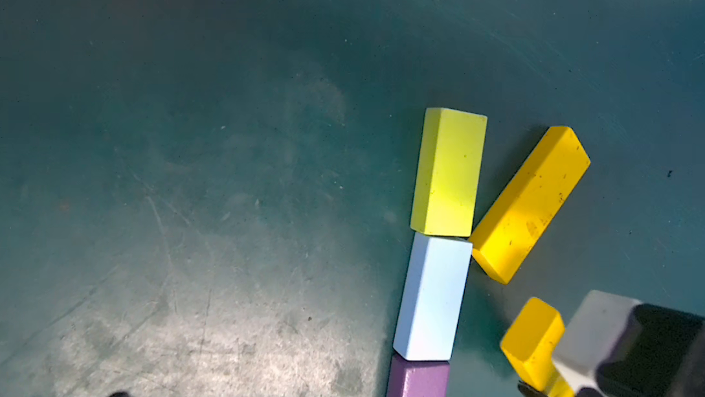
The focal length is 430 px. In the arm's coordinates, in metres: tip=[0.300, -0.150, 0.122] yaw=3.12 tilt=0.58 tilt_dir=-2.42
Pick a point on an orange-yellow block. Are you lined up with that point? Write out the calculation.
Orange-yellow block: at (513, 224)
Going straight down, the gripper lands at: (248, 240)
Offset right in the image: about 0.140 m
Offset up in the image: about -0.007 m (measured parallel to the ground, though from here the point appears above the landing spot)
Image right, in the arm's axes = (cos(yaw), sin(yaw)) = (cos(3.12), sin(3.12)) = (-1.000, 0.022)
Image up, in the arm's axes = (-sin(yaw), cos(yaw)) = (-0.022, -1.000)
Move = offset right * image right + offset up * image up = 0.140 * (-1.000, 0.022) + (-0.007) * (-0.022, -1.000) = (-0.140, 0.010) m
Target = tip + move = (0.300, -0.150) + (-0.140, 0.010) = (0.160, -0.140) m
Distance to move = sqrt((-0.140)^2 + 0.010^2) = 0.140 m
Lined up (within 0.02 m)? 0.140 >= 0.02, so no
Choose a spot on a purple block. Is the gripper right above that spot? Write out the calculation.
Purple block: at (419, 378)
Going straight down, the gripper lands at: (248, 240)
Offset right in the image: about 0.082 m
Offset up in the image: about -0.075 m
Image right, in the arm's axes = (cos(yaw), sin(yaw)) = (cos(3.12), sin(3.12)) = (-1.000, 0.022)
Image up, in the arm's axes = (-sin(yaw), cos(yaw)) = (-0.022, -1.000)
Move = offset right * image right + offset up * image up = 0.082 * (-1.000, 0.022) + (-0.075) * (-0.022, -1.000) = (-0.080, 0.077) m
Target = tip + move = (0.300, -0.150) + (-0.080, 0.077) = (0.220, -0.073) m
Distance to move = sqrt((-0.080)^2 + 0.077^2) = 0.111 m
Lined up (within 0.02 m)? 0.111 >= 0.02, so no
